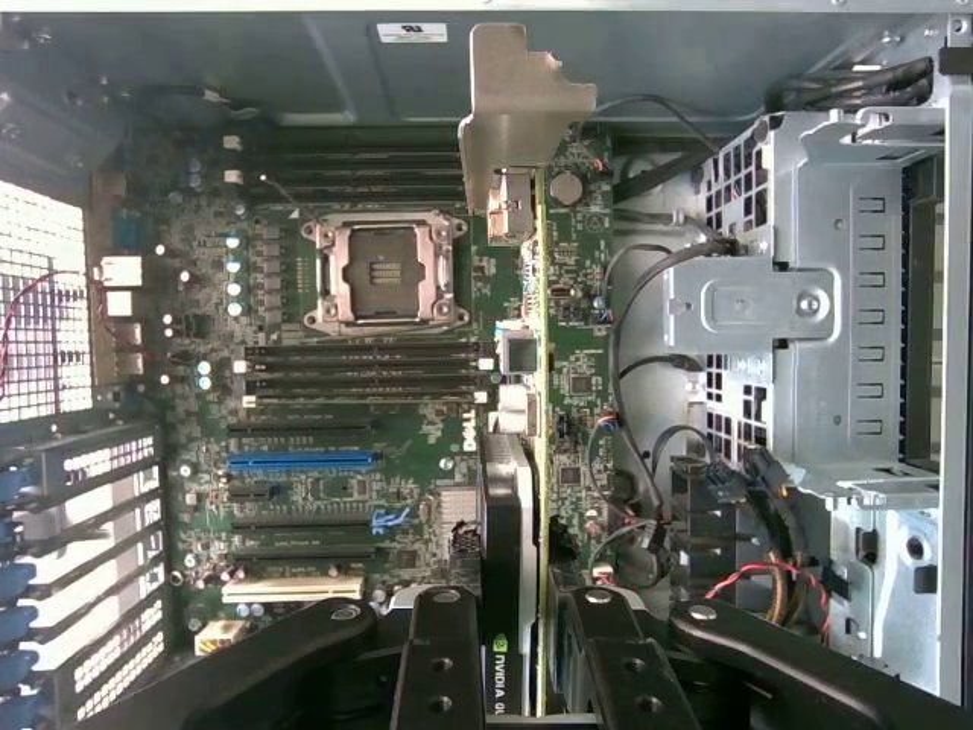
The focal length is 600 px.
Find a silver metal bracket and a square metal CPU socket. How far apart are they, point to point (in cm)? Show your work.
Silver metal bracket: pixel (727, 304), depth ≈ 30.2 cm
Square metal CPU socket: pixel (383, 262), depth ≈ 37.2 cm
Difference across the image ≈ 18.9 cm
Depth difference = 37.2 - 30.2 = 7.0 cm
Total distance = √(difference across the image² + depth difference²) = √(18.9² + 7.0²) = 20.2 cm
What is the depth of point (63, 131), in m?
0.28
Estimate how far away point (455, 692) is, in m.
0.08
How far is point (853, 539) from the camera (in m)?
0.31
